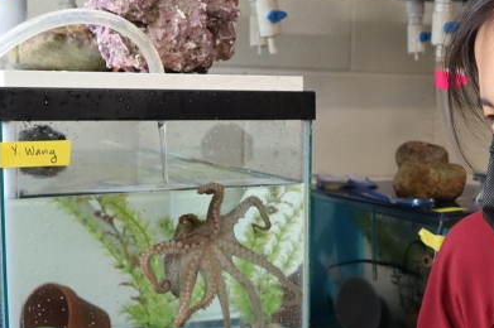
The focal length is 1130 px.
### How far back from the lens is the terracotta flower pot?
1.036 meters

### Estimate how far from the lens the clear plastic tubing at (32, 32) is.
1.033 meters

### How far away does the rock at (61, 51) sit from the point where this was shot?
1.066 meters

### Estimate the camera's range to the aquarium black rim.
1.011 meters

